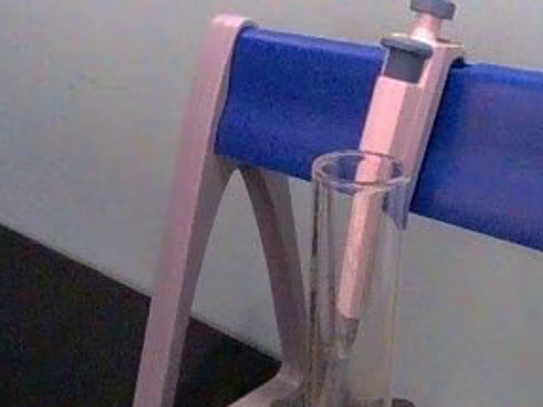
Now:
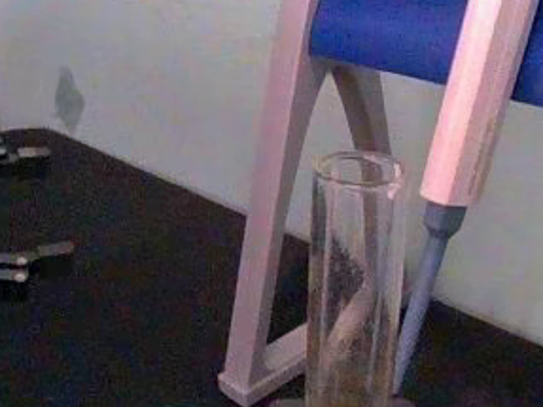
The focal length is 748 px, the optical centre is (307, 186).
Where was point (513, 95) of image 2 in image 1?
[412, 207]
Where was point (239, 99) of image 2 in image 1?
[149, 183]
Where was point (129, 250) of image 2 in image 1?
[27, 338]
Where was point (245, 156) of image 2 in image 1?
[153, 240]
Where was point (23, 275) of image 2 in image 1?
out of view
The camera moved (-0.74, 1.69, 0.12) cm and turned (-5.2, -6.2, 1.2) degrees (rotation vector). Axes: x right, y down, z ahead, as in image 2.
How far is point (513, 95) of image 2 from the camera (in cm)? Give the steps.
In image 1: (412, 207)
Lens distortion: small
Corrected for the turn = (412, 207) rotated by (5.2, 6.2, -1.2) degrees = (496, 136)
Disparity in y = 136 - 95 = 41 px
Pixels from centre = 136 - 186 = -50 px
Depth = (focal length * move down - pixels from centre * move ahead) / disparity = (748 * 1.69 - (-50) * 0.12) / 41 = (1264.12 - (-6)) / 41 = 1270.12 / 41 = 31.0 cm
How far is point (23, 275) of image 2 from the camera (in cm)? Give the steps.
In image 1: out of view, so can't triangulate
Estimated depth ~ 36.8 cm
